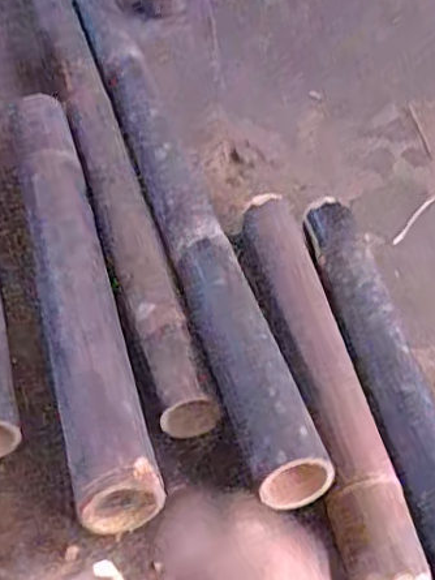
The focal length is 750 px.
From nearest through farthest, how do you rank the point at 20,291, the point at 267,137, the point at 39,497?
the point at 39,497 → the point at 20,291 → the point at 267,137

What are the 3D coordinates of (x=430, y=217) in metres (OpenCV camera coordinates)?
(0.299, -0.102, 1.054)

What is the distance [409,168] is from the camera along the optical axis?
3.935ft

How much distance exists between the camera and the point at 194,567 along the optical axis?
26.70 inches

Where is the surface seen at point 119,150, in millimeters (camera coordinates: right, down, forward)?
(-145, -204, 1131)

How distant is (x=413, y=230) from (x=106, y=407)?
1.728ft

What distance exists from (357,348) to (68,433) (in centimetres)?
31.5

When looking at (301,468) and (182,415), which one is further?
(182,415)

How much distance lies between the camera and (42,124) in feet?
3.157

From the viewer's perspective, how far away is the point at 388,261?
3.239 feet

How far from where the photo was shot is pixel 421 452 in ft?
2.427

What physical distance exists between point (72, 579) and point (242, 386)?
241 mm

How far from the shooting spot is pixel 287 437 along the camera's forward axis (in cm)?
67.2

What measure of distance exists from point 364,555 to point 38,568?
30.0cm

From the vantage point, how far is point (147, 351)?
83.8cm

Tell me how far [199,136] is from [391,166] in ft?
1.010

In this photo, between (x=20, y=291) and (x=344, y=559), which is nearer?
(x=344, y=559)

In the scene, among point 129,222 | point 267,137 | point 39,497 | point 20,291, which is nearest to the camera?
point 39,497

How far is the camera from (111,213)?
0.960 m

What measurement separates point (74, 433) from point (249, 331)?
0.207 meters

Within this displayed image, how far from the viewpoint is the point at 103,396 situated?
73.6cm

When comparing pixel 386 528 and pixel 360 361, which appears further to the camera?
pixel 360 361

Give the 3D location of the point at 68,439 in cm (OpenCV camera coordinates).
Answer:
(-14.7, 14.8, 73.2)
